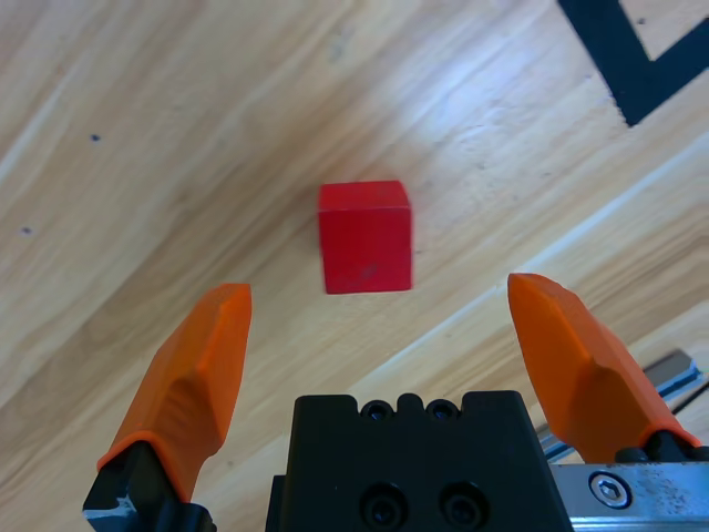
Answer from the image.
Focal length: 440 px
**Question:** Judging from the image, how far is the spot at (x=610, y=360) from the red cube at (x=366, y=236)?
A: 3 inches B: 4 inches
**Answer:** B

**Question:** Judging from the image, how far is the spot at (x=502, y=372) from the spot at (x=432, y=487)?
A: 14 inches B: 39 inches C: 9 inches D: 24 inches
**Answer:** C

**Question:** Judging from the image, how far is the spot at (x=358, y=488) from the spot at (x=80, y=120)?
A: 18 inches B: 8 inches
**Answer:** B

**Question:** Judging from the image, how far is the spot at (x=434, y=72) from the spot at (x=613, y=362)?
A: 15 inches B: 6 inches C: 9 inches
**Answer:** B

**Question:** Tell me the distance from the camera to the red cube at (x=366, y=236).
A: 7 inches B: 14 inches
**Answer:** A

**Question:** How far does the spot at (x=80, y=120) lie from the point of view of this shot?
A: 8 inches B: 17 inches C: 4 inches D: 38 inches
**Answer:** A

**Question:** Compute the depth of the spot at (x=613, y=362) in camera coordinates. Report lengths in inches. A rough figure will do.
**Answer:** 4 inches

